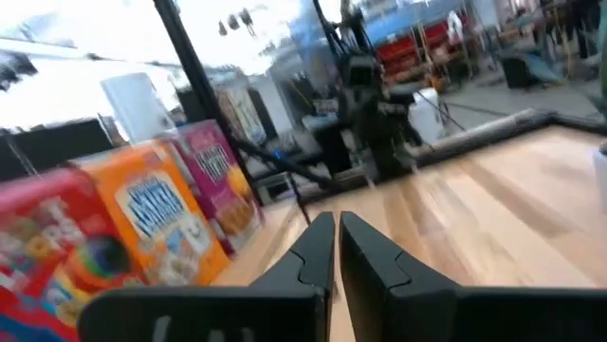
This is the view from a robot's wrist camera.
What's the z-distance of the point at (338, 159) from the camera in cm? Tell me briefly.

About 120.0cm from the camera.

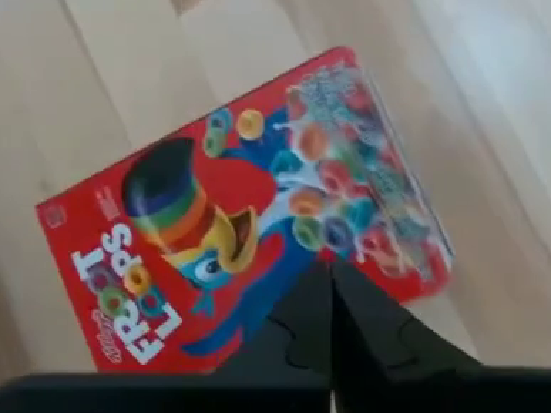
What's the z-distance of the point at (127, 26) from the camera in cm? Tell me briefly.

About 19.7cm from the camera.

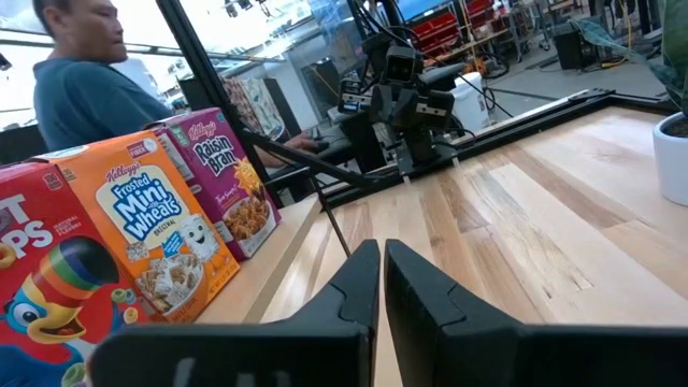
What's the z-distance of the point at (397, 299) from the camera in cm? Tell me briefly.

About 8.4cm from the camera.

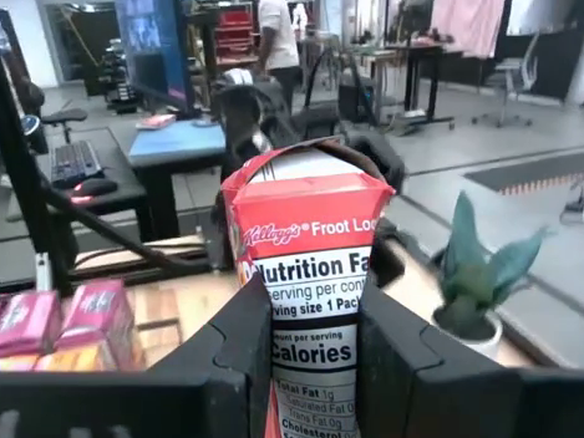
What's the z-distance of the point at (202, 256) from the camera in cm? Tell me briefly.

About 89.9cm from the camera.

